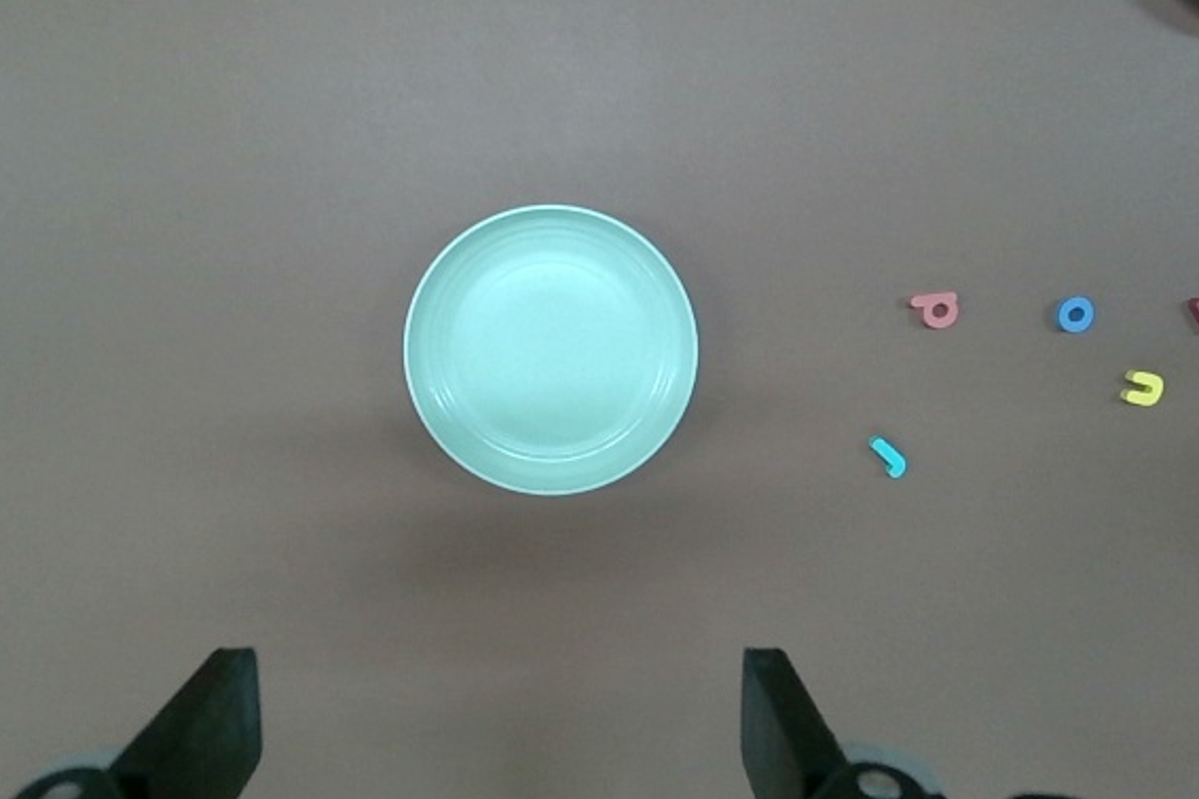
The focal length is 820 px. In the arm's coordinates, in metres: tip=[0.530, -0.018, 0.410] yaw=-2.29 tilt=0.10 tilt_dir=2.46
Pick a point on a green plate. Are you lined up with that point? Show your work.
Green plate: pixel (550, 351)
Spot straight below the gripper: (537, 335)
Gap right in the picture ≈ 0.010 m
Gap up in the picture ≈ -0.011 m
Picture right, in the arm's axes = (cos(yaw), sin(yaw)) = (cos(-2.29), sin(-2.29)) = (-0.659, -0.752)
Picture up, in the arm's axes = (-sin(yaw), cos(yaw)) = (0.752, -0.659)
Move = gap right × picture right + gap up × picture up = 0.010 × (-0.659, -0.752) + (-0.011) × (0.752, -0.659) = (-0.015, 0.000) m
New position = tip + move = (0.530, -0.018) + (-0.015, 0.000) = (0.515, -0.018) m
Length of the move = √((-0.015)² + 0.000²) = 0.015 m
Lined up (within 0.02 m)? 0.015 < 0.02, so yes
